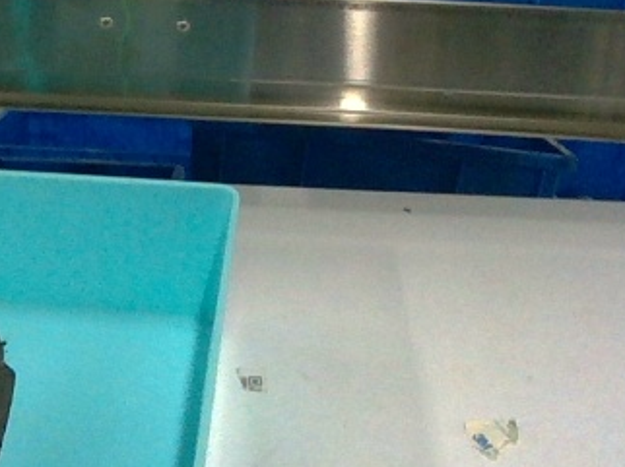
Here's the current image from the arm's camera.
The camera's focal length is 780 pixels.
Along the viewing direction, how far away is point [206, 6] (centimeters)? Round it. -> 54 cm
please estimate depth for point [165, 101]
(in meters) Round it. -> 0.58 m
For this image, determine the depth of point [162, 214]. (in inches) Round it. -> 18 in
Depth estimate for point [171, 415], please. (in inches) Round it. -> 17 in
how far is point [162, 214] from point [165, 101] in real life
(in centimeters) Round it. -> 14 cm
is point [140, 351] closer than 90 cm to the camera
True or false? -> True
